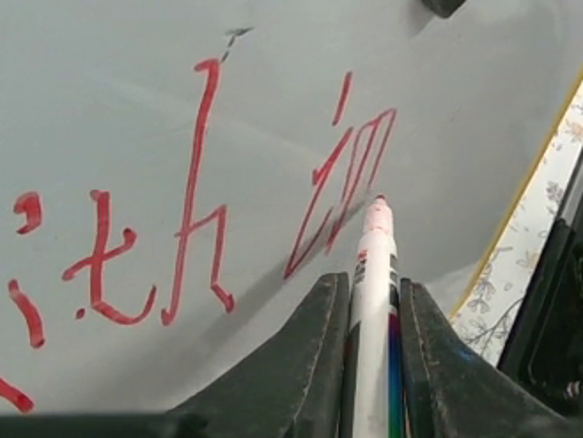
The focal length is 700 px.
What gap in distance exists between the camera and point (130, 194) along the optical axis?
136 mm

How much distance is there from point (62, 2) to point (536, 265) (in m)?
0.399

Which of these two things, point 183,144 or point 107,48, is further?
point 183,144

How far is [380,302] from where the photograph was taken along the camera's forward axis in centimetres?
13.1

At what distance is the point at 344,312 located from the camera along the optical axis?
0.122m

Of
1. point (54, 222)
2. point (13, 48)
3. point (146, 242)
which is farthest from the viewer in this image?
point (146, 242)

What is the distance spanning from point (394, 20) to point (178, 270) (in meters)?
0.077

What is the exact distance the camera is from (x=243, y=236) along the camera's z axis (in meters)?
0.175

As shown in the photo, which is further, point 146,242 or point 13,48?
point 146,242

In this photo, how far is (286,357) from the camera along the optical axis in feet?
0.323

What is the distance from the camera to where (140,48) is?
0.115 meters

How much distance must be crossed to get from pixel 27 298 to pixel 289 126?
65 millimetres

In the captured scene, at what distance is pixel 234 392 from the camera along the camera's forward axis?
0.086 m

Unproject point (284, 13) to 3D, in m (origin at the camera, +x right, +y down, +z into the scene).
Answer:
(-0.001, -0.039, 0.134)

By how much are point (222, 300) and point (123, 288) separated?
0.039 metres

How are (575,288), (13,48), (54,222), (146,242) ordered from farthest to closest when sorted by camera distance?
(575,288) → (146,242) → (54,222) → (13,48)

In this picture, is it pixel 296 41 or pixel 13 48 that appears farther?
pixel 296 41

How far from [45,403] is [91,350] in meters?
0.015

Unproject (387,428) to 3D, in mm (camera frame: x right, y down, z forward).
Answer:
(13, 29, 96)

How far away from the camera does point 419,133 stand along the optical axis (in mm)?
210

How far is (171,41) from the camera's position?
0.119 meters

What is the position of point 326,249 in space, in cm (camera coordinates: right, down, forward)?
(1.1, 0.9, 21.5)

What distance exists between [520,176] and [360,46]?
0.603 ft
